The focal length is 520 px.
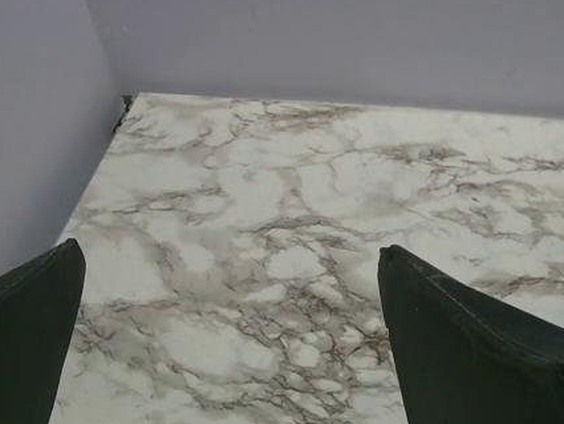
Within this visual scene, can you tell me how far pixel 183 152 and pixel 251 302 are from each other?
23.2 cm

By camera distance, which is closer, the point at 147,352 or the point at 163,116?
the point at 147,352

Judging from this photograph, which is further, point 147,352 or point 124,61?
point 124,61

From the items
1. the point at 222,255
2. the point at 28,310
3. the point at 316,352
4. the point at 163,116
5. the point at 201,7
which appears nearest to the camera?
the point at 28,310

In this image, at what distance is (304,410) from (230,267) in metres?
0.159

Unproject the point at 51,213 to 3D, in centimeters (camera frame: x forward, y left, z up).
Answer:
(59.0, 26.9, -0.2)

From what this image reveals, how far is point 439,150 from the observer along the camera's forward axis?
621mm

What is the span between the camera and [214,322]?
0.496 meters

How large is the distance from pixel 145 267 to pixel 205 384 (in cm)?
14.4

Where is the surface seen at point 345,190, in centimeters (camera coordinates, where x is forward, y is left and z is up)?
(59.0, -7.1, 2.4)

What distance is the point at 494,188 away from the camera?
58.0 cm

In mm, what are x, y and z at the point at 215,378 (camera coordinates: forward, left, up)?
(462, 59, -146)

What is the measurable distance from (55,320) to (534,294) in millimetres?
474

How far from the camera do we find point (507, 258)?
52.4 cm

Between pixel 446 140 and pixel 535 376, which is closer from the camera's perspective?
pixel 535 376

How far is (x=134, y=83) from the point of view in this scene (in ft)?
2.401

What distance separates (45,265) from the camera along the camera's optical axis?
12.2 centimetres

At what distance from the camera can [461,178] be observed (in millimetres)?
592

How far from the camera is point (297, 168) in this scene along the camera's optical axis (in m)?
0.616

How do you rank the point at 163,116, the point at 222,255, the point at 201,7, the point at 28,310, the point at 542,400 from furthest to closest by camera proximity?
the point at 163,116, the point at 201,7, the point at 222,255, the point at 28,310, the point at 542,400

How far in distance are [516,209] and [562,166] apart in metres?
0.087

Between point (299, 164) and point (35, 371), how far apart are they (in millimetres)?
520

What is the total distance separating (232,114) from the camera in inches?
26.95
